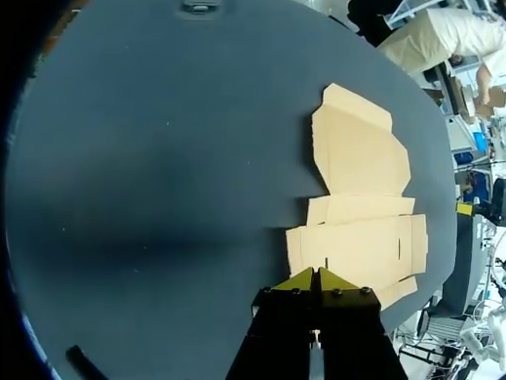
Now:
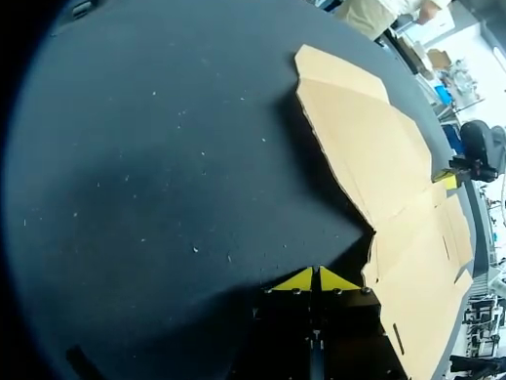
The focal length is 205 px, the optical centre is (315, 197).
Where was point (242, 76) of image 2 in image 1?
[290, 98]
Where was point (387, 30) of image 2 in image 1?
[442, 65]
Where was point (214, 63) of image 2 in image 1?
[279, 86]
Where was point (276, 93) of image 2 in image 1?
[305, 111]
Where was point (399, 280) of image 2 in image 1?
[339, 233]
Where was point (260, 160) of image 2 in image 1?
[286, 140]
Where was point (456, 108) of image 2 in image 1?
[494, 160]
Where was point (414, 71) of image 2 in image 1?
[455, 112]
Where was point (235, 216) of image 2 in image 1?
[268, 157]
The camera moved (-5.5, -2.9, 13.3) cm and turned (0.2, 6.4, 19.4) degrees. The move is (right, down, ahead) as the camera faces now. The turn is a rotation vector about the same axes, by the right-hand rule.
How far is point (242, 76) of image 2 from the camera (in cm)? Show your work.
In image 1: (290, 98)
Lens distortion: too large to triangulate
Estimated depth ≈ 11.6 cm
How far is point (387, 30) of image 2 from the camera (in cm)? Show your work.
In image 1: (442, 65)
Lens distortion: too large to triangulate
Estimated depth ≈ 104.6 cm
